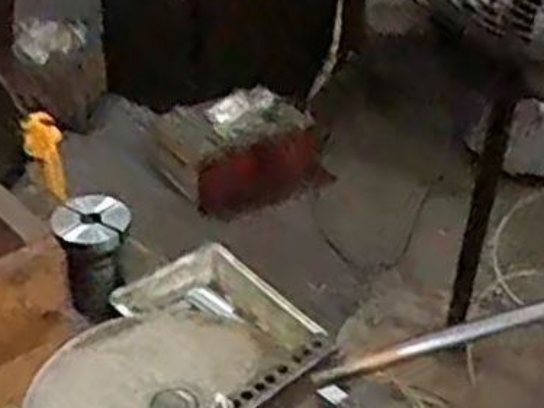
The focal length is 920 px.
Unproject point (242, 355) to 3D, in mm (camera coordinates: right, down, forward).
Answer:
(-20, 107, 652)

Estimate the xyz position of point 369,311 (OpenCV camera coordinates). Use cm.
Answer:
(20.5, 22.6, 192.5)

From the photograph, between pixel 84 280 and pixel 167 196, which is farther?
pixel 167 196

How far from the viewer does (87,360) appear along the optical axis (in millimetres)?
643

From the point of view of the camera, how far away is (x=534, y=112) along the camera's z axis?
2.675 m

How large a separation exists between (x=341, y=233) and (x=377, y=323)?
0.512 meters

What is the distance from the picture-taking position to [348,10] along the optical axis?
2.657 metres

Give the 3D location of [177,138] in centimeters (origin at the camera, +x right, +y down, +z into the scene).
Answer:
(-23.2, -16.2, 229.9)

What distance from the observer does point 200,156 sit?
2.295 m

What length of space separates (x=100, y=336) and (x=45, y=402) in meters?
0.076

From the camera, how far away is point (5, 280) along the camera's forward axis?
70.3cm

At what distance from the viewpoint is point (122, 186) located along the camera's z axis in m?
2.389

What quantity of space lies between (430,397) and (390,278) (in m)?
0.458

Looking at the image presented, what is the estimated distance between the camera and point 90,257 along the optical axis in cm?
88.7

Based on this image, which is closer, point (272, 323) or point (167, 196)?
point (272, 323)

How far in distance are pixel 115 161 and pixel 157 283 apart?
1.518 meters

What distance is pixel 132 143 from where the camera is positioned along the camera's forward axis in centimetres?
232.6

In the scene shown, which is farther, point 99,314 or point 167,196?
point 167,196

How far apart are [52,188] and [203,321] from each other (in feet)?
1.527

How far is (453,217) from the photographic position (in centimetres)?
224.6

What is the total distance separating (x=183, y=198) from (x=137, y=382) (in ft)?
5.600
